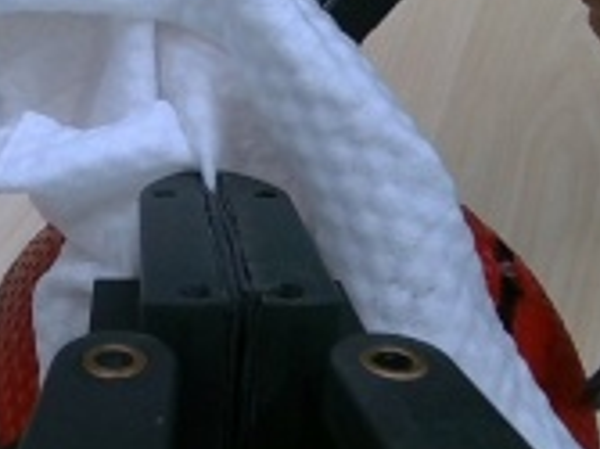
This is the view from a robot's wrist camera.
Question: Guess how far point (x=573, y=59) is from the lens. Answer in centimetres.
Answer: 36.8 cm

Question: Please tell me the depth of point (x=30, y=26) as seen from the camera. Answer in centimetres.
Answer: 9.6 cm

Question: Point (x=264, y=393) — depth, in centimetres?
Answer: 7.9 cm

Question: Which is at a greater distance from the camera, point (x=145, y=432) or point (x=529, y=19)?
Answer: point (x=529, y=19)

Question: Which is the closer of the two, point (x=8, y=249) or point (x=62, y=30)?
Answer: point (x=62, y=30)

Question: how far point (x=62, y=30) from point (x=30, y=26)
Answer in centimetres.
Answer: 0.4 cm

